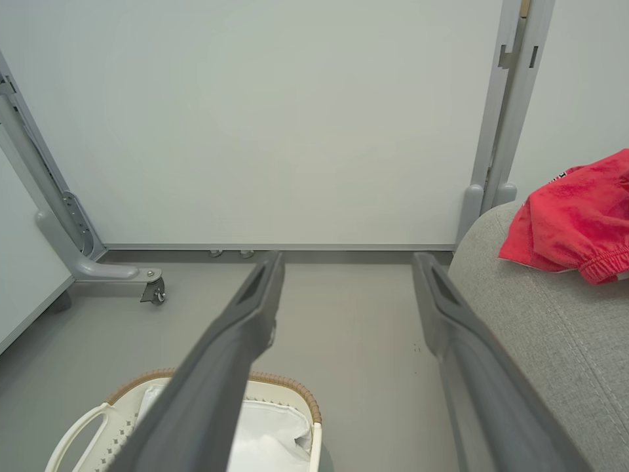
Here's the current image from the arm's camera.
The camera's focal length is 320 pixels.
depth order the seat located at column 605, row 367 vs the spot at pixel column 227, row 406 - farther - The seat located at column 605, row 367
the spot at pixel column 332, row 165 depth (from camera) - 695 mm
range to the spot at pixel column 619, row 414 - 197 mm
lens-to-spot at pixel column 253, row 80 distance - 620 mm
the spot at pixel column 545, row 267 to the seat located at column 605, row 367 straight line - 104 mm
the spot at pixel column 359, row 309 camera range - 722 mm
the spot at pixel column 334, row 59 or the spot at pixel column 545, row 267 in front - The spot at pixel column 545, row 267
